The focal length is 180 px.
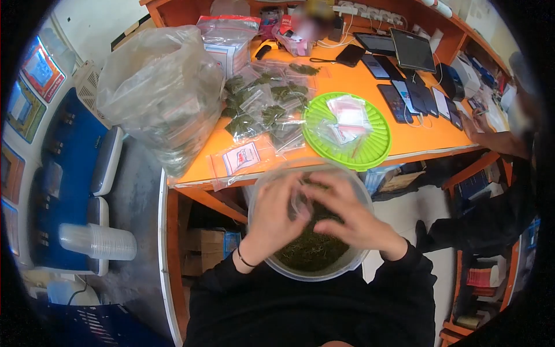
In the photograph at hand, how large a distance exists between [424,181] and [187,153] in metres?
1.39

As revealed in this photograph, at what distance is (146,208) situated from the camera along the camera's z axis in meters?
0.40

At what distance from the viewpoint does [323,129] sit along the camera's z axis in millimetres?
421

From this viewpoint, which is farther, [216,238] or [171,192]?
[216,238]

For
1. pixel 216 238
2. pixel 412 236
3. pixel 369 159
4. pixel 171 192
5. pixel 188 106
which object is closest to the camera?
pixel 188 106

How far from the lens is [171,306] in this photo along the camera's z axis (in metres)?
0.30

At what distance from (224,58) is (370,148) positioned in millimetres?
468

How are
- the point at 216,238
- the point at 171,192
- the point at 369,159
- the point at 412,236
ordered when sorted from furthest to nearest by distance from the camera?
the point at 412,236
the point at 216,238
the point at 171,192
the point at 369,159

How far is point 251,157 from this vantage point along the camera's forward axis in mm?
407

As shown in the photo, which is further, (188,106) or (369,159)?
(369,159)

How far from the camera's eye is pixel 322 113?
0.45 metres

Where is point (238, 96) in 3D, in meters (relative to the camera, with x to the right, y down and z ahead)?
(-0.098, -0.209, 0.455)

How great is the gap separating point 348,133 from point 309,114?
0.11 m

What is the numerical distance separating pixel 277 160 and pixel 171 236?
356 millimetres

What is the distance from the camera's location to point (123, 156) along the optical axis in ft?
1.56

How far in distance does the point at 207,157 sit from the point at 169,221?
0.21m

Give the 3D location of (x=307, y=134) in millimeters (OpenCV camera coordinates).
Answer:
(79, -89, 413)

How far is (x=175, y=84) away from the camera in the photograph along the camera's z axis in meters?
0.22

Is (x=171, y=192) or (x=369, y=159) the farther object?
(x=171, y=192)

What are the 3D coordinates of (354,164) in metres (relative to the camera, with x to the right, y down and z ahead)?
(0.183, -0.017, 0.376)

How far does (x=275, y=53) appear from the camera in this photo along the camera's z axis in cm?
57.5

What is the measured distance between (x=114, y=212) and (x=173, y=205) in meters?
0.24

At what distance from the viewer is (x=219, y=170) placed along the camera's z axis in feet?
1.34
